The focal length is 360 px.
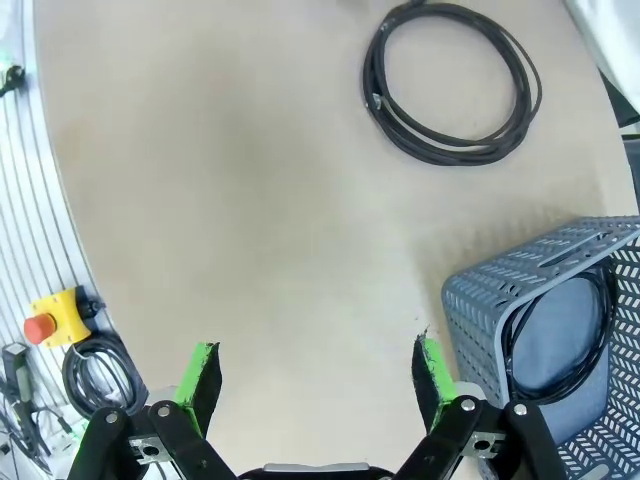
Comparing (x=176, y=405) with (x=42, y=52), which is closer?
(x=176, y=405)

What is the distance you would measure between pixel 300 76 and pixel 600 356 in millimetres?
425

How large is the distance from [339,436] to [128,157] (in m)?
0.341

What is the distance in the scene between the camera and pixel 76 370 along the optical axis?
45.4 cm

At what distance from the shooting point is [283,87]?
11.53 inches

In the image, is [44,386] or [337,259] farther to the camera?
[44,386]

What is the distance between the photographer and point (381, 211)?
1.011 ft

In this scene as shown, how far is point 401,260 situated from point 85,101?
34.4cm

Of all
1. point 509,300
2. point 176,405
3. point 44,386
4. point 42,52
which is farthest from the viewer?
point 44,386

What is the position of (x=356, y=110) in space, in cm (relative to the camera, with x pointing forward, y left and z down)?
(29.7, -3.2, -11.9)

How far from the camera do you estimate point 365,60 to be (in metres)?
0.284

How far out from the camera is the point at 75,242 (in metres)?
0.443

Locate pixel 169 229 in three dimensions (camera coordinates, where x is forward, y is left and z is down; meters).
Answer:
(0.305, 0.134, -0.017)

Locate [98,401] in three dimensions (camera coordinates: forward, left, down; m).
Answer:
(0.454, 0.344, 0.239)

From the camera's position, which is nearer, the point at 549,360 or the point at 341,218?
the point at 341,218

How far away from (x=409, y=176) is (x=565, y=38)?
0.868 ft

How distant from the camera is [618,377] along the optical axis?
0.312 m

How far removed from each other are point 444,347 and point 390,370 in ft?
0.184

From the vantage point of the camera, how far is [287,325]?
0.318 m

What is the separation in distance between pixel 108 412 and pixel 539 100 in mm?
405

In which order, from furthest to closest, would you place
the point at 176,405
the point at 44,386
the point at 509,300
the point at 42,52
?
the point at 44,386, the point at 42,52, the point at 509,300, the point at 176,405

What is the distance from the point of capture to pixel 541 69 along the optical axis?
0.965 feet

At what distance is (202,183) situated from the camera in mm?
301
